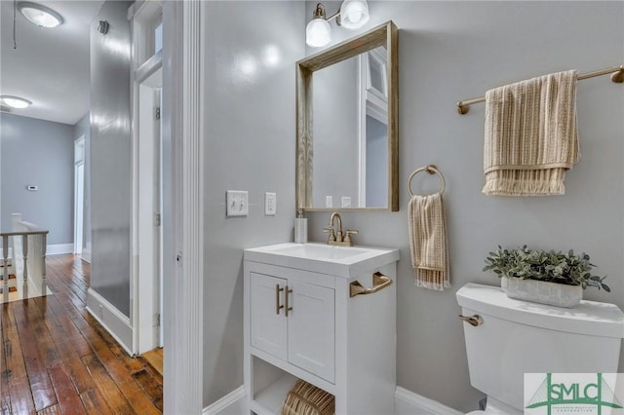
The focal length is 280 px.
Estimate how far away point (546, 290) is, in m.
0.917
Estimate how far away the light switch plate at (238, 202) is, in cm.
133.9
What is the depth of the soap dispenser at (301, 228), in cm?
159.4
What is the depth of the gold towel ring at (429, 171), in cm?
125.8
